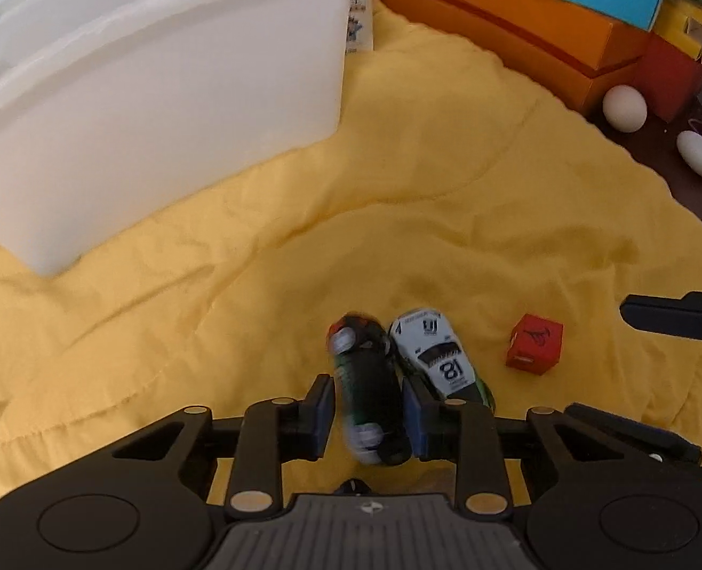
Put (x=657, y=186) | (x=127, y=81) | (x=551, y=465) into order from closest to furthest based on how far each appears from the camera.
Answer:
(x=551, y=465) < (x=127, y=81) < (x=657, y=186)

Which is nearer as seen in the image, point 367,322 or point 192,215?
point 367,322

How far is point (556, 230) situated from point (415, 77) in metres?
0.169

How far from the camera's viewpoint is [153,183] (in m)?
0.210

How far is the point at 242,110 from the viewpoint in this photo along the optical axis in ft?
0.668

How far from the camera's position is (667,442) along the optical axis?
90 millimetres

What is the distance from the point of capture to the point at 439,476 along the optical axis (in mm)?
152

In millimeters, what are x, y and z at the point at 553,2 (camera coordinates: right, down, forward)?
(159, -230, 229)

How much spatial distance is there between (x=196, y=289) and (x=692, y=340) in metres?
0.282

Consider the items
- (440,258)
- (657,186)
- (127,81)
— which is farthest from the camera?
(657,186)

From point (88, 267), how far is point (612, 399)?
304 mm

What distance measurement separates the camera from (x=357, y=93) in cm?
28.3

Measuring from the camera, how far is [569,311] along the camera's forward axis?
0.184m

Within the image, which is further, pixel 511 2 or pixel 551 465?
pixel 511 2

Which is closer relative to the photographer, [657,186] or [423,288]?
[423,288]

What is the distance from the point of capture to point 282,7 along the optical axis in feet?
0.512

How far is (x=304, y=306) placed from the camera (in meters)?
0.190

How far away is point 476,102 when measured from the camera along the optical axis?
0.261 m

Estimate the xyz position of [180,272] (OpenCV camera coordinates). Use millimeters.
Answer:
(-93, -7, 203)

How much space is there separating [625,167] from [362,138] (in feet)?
0.635

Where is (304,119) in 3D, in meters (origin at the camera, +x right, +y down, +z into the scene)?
(-0.030, -0.105, 0.236)

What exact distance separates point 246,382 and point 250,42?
163 millimetres

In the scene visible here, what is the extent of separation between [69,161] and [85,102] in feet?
0.120
